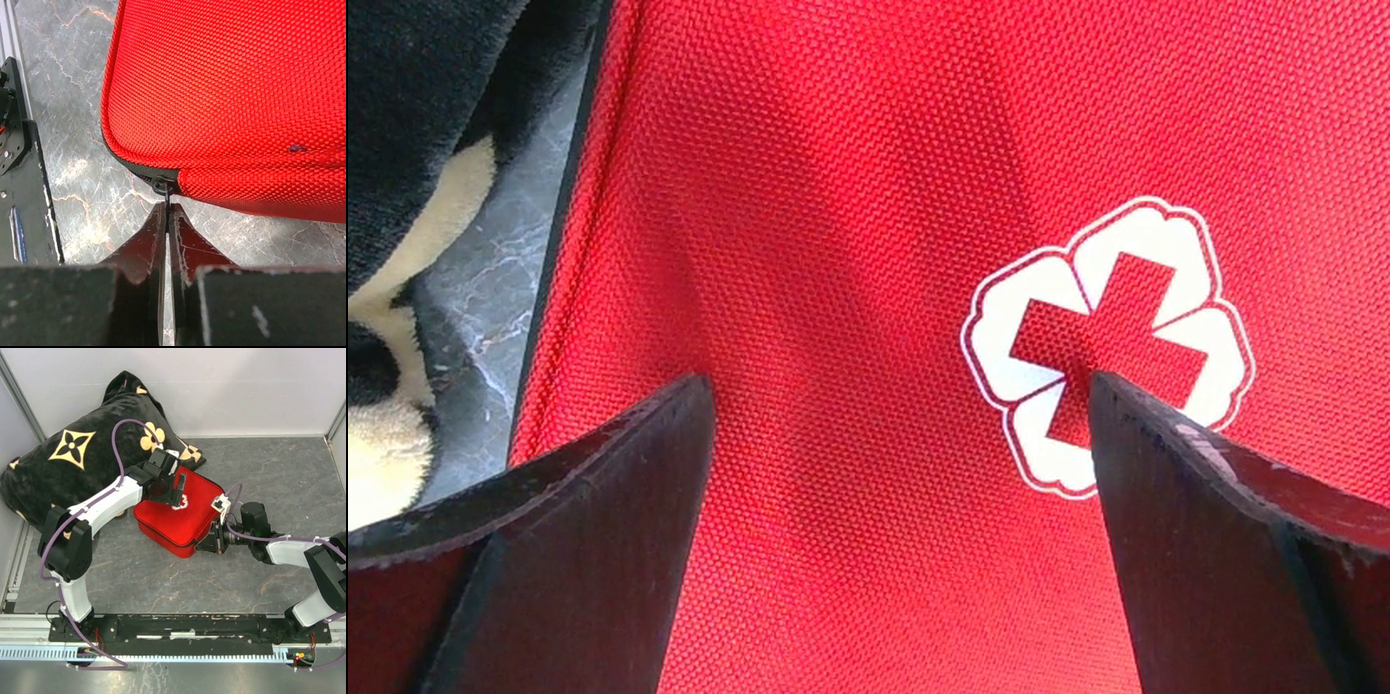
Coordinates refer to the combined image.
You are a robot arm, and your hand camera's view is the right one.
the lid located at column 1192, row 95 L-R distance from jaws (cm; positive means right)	6.0
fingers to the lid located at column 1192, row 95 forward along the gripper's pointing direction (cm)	4.4
